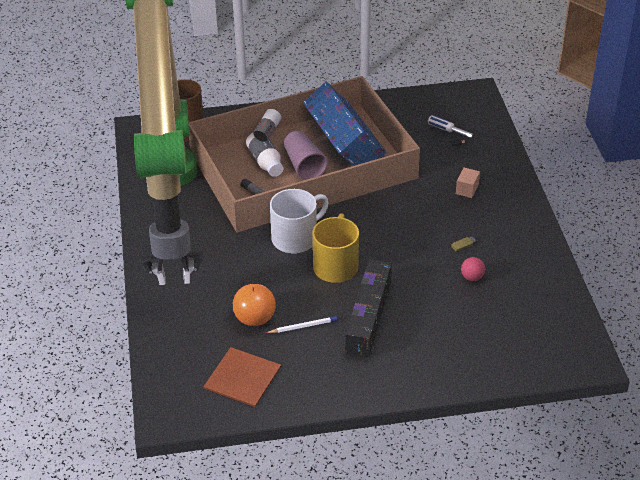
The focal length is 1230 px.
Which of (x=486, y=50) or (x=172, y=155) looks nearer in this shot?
(x=172, y=155)

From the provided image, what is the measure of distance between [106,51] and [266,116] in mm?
1667

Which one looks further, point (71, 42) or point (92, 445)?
point (71, 42)

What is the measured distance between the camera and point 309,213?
2.215 m

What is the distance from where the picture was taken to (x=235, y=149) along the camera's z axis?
8.130ft

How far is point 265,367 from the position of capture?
80.92 inches

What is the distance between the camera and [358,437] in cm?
281.0

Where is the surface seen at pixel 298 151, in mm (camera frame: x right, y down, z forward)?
(-42, -171, 2381)

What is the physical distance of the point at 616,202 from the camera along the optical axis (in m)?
3.387

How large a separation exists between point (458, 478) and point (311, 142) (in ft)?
2.784

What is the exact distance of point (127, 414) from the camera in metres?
2.865

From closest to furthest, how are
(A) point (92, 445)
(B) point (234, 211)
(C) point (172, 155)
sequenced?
(C) point (172, 155), (B) point (234, 211), (A) point (92, 445)

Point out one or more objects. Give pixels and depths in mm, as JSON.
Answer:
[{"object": "cup", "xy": [305, 156], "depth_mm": 2361}, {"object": "box", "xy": [368, 308], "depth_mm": 2092}]

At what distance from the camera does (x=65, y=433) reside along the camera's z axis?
2826mm

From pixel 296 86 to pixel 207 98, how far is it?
0.276 m

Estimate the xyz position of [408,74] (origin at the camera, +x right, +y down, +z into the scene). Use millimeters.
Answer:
(275, -514, 3833)

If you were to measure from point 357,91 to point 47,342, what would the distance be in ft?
3.445

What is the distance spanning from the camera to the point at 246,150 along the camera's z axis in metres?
2.475
